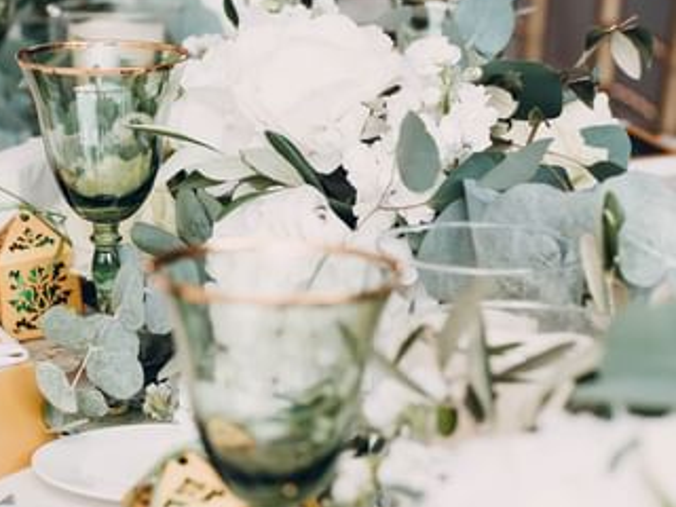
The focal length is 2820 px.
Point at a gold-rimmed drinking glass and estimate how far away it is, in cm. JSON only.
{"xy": [102, 129], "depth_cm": 147.2}
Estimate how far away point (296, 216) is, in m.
1.442
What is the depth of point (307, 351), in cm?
113.3
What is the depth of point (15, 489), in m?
1.412
